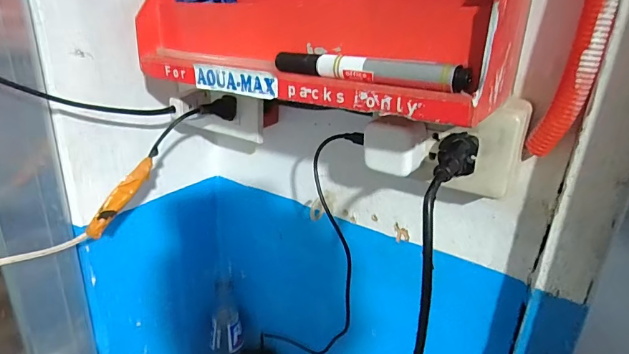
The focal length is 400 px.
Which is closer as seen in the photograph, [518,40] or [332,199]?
[518,40]

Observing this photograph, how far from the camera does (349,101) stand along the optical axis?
0.265 meters

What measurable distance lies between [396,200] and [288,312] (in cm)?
25.5

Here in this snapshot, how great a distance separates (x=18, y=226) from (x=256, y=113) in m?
0.252

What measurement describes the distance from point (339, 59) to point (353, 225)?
0.235 m

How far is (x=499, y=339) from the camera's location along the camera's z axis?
16.10 inches

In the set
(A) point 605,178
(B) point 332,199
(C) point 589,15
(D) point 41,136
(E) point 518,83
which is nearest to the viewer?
(C) point 589,15

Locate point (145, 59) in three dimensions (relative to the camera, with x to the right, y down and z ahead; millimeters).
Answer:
(-158, -110, 372)

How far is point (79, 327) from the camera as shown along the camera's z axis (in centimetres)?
46.3

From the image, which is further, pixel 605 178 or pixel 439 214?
pixel 439 214

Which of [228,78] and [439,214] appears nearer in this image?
[228,78]

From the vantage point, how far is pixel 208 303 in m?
0.617

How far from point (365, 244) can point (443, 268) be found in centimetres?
9.0

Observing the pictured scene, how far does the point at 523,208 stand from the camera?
1.163 feet

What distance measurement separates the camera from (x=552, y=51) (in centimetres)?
29.8

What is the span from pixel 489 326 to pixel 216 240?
0.378 metres

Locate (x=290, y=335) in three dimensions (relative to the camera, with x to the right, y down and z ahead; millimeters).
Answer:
(-34, 225, 570)

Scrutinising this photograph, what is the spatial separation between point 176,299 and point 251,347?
0.457ft

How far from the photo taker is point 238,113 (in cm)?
43.8

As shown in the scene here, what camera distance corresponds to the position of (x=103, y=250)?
45.2 cm

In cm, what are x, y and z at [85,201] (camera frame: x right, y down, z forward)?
(-23.6, 2.5, 41.3)

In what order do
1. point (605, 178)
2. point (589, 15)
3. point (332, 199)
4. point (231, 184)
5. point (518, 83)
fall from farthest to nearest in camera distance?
point (231, 184) → point (332, 199) → point (518, 83) → point (605, 178) → point (589, 15)

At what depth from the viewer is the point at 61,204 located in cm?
40.9
